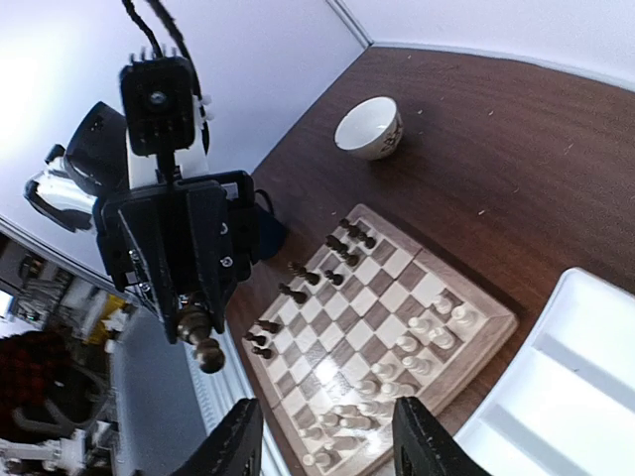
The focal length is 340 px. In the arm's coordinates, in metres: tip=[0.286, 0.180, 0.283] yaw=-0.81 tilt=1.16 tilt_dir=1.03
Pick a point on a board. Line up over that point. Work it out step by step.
Board: at (347, 327)
Spot straight below the gripper: (471, 431)
Gap right in the picture ≈ -0.128 m
Gap up in the picture ≈ 0.147 m
Picture right, in the arm's axes = (cos(yaw), sin(yaw)) = (cos(-0.81), sin(-0.81)) = (0.689, -0.724)
Picture up, in the arm's axes = (-sin(yaw), cos(yaw)) = (0.724, 0.689)
Move = gap right · picture right + gap up · picture up = -0.128 · (0.689, -0.724) + 0.147 · (0.724, 0.689) = (0.018, 0.194) m
New position = tip + move = (0.286, 0.180) + (0.018, 0.194) = (0.304, 0.374) m
Distance to move = √(0.018² + 0.194²) = 0.195 m
Lined up before the move (within 0.02 m)? 0.195 ≥ 0.02, so no
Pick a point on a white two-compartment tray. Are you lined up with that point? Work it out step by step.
White two-compartment tray: at (557, 416)
Spot straight below the gripper: (471, 431)
Gap right in the picture ≈ 0.082 m
Gap up in the picture ≈ -0.006 m (measured parallel to the ground, though from here the point appears above the landing spot)
Picture right, in the arm's axes = (cos(yaw), sin(yaw)) = (cos(-0.81), sin(-0.81)) = (0.689, -0.724)
Picture up, in the arm's axes = (-sin(yaw), cos(yaw)) = (0.724, 0.689)
Move = gap right · picture right + gap up · picture up = 0.082 · (0.689, -0.724) + (-0.006) · (0.724, 0.689) = (0.052, -0.064) m
New position = tip + move = (0.286, 0.180) + (0.052, -0.064) = (0.338, 0.116) m
Distance to move = √(0.052² + (-0.064)²) = 0.082 m
Lined up (within 0.02 m)? 0.082 ≥ 0.02, so no
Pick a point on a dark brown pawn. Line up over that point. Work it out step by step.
Dark brown pawn: at (259, 339)
Spot straight below the gripper: (471, 431)
Gap right in the picture ≈ -0.276 m
Gap up in the picture ≈ 0.162 m
Picture right, in the arm's axes = (cos(yaw), sin(yaw)) = (cos(-0.81), sin(-0.81)) = (0.689, -0.724)
Picture up, in the arm's axes = (-sin(yaw), cos(yaw)) = (0.724, 0.689)
Move = gap right · picture right + gap up · picture up = -0.276 · (0.689, -0.724) + 0.162 · (0.724, 0.689) = (-0.073, 0.311) m
New position = tip + move = (0.286, 0.180) + (-0.073, 0.311) = (0.213, 0.491) m
Distance to move = √((-0.073)² + 0.311²) = 0.319 m
Lined up before the move (within 0.02 m)? 0.319 ≥ 0.02, so no
